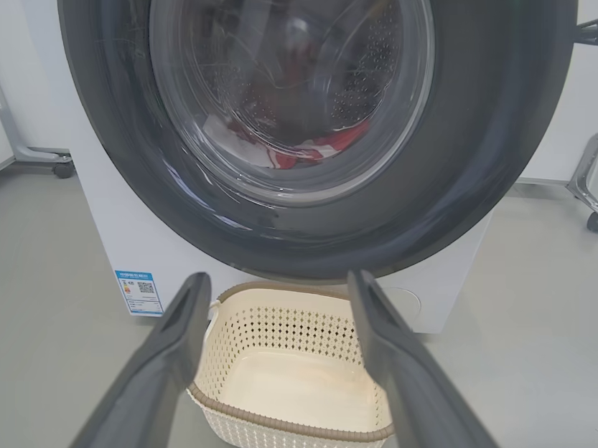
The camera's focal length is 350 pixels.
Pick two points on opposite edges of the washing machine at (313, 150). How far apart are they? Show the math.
Real size ≈ 53.1 cm
Endpoints: (71, 150), (533, 150)
Size in the image = 533 - 71 = 462 px
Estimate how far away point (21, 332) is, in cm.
63.8
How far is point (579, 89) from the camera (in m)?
0.877
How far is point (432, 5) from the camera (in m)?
0.334
